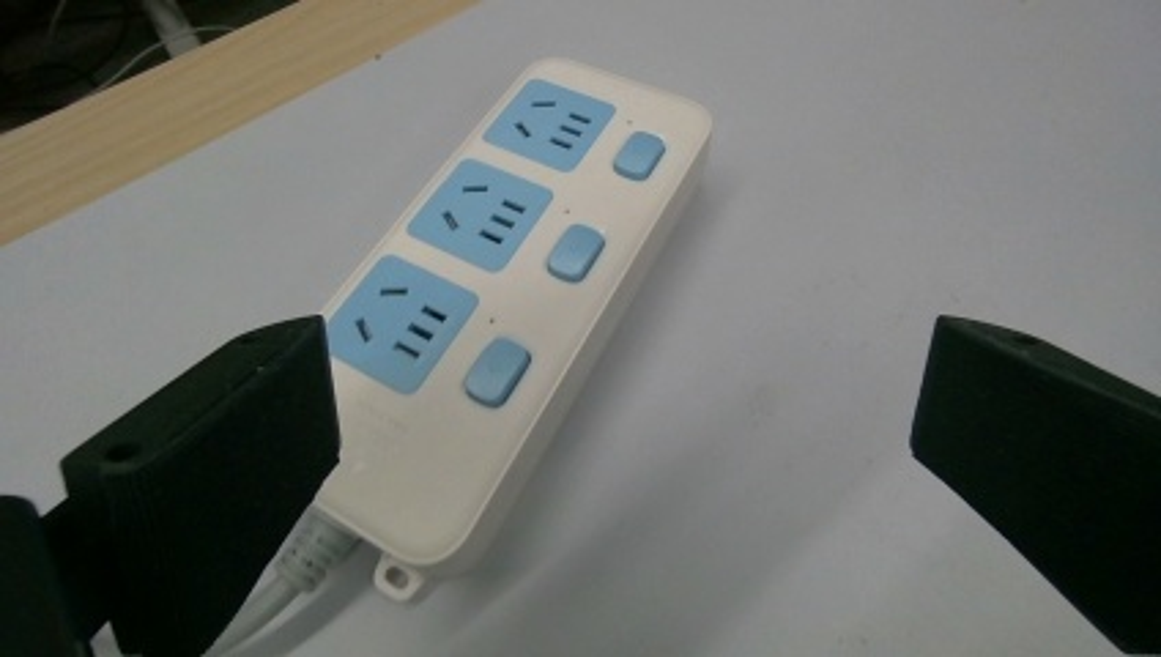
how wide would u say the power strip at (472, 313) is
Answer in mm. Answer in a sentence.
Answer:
In reality, the power strip at (472, 313) is 73 millimeters wide.
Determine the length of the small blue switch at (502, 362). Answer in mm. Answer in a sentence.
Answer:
The true length of the small blue switch at (502, 362), not its pixel size, is 19 millimeters.
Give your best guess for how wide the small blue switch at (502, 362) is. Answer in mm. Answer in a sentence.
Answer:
The span of the small blue switch at (502, 362) from edge to edge is 12 millimeters.
